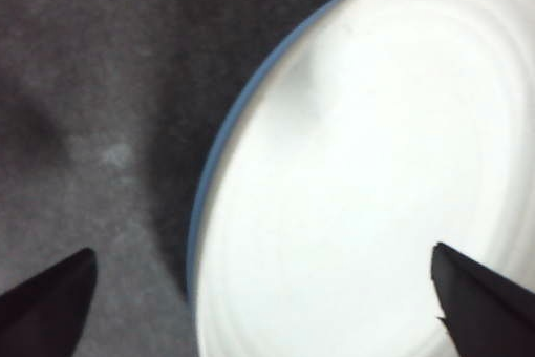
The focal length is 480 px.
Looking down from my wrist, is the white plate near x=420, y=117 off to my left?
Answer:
No.
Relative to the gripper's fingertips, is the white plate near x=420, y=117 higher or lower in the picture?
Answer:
Higher.
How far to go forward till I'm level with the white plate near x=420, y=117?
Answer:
9.1 cm.
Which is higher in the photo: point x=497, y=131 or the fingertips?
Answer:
Point x=497, y=131.
